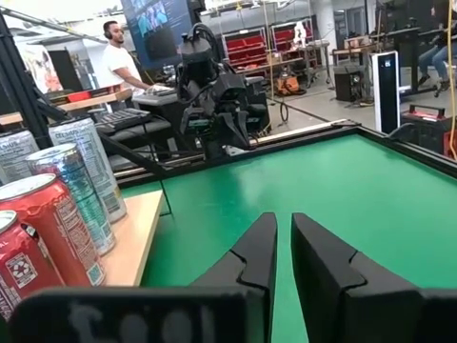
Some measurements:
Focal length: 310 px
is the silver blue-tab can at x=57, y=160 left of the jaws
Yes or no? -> Yes
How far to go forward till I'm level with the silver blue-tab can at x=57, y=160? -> Approximately 22.1 centimeters.
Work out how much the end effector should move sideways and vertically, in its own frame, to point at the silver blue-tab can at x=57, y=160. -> 22.3 centimeters to the left and 4.9 centimeters down.
